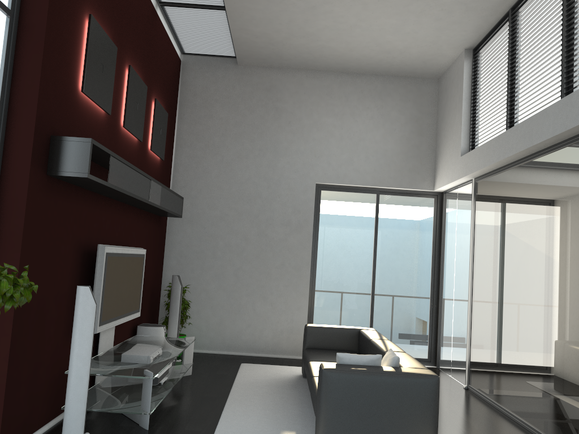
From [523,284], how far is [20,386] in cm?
457

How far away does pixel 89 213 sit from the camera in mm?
4619

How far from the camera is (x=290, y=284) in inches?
302

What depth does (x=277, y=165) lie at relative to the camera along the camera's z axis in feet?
25.7

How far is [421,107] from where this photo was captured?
795cm

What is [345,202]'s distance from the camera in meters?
7.90

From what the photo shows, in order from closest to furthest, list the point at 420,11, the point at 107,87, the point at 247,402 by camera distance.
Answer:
the point at 107,87, the point at 247,402, the point at 420,11

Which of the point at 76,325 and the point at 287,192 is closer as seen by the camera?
the point at 76,325

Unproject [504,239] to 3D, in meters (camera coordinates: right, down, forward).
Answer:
(2.39, 0.26, 5.59)

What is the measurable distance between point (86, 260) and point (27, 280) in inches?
99.4

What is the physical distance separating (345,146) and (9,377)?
18.7 feet

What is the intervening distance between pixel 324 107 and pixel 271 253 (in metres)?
2.45

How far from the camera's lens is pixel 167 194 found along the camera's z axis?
634 centimetres

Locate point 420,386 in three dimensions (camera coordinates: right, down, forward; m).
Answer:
(1.00, 1.29, 3.82)

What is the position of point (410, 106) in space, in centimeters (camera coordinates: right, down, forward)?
(191, -175, 795)

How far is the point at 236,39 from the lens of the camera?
7.02 meters

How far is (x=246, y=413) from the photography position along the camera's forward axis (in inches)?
185

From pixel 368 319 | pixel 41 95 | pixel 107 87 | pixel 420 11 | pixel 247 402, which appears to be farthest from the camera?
pixel 368 319

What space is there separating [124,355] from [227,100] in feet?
14.9

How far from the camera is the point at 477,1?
5635 millimetres

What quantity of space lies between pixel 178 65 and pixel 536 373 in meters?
6.37

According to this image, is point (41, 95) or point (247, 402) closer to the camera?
point (41, 95)

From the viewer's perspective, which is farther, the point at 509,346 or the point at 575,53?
the point at 509,346
